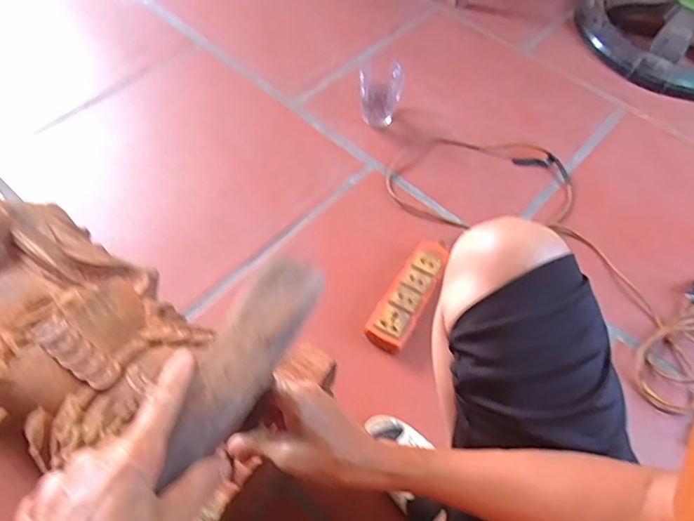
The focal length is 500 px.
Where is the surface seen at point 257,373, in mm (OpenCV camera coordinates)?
(-61, 78, 345)

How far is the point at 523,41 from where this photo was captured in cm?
123.5

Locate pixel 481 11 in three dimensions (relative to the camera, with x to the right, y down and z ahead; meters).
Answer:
(0.350, -0.650, 1.316)

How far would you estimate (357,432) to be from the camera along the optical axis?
1.344 ft

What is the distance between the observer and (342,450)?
394mm

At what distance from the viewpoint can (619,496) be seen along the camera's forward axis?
0.359m

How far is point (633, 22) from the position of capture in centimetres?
126.4

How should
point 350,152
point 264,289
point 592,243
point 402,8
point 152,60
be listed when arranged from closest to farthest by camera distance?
point 264,289 → point 592,243 → point 350,152 → point 152,60 → point 402,8

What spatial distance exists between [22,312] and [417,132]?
2.498ft

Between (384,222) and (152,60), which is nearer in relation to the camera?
(384,222)

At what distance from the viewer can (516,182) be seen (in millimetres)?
971

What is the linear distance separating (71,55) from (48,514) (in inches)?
47.25

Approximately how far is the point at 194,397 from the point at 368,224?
24.87 inches

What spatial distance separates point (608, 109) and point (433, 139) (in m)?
0.424

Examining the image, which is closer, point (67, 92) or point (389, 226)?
point (389, 226)

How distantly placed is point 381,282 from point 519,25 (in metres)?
0.839

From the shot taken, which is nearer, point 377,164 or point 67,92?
point 377,164

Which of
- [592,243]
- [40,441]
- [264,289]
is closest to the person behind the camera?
[264,289]

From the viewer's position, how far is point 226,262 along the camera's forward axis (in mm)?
866

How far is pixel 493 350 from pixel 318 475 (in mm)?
171

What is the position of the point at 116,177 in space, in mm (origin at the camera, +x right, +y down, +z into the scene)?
(-436, -156, 955)

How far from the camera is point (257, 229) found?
895 millimetres

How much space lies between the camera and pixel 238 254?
0.872 meters
